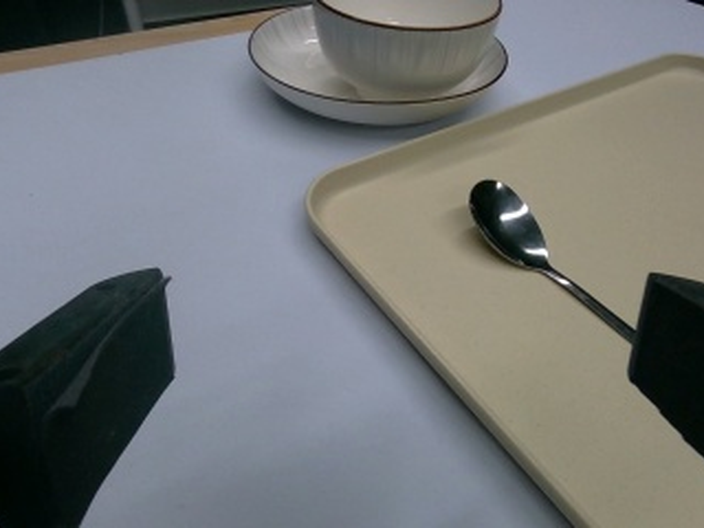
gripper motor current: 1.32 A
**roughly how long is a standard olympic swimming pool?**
an olympic swimming pool is 50 metres long.

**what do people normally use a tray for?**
carrying or serving food and dishes

**Looking at this photo, what's the depth of the metal spoon @ (509, 221), in cm?**
23.6 cm

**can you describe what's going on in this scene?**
it's a tabletop with a pale covering, where a white cup with a brown rim sits on a matching saucer. next to it is a beige tray with a shiny metal spoon lying on it. two dark gripper fingers poke in from the left and right sides.

**how far the point at (559, 82) from the metal spoon @ (509, 221)
Use cm.**
20.9 cm

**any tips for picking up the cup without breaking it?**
grip it gently and lift it straight up so it doesn't knock against the saucer.

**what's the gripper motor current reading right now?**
1.32 A

**I'd like to know the distance between the point @ (403, 38) and the beige tray @ (656, 141). Use cm.**
19.0 cm

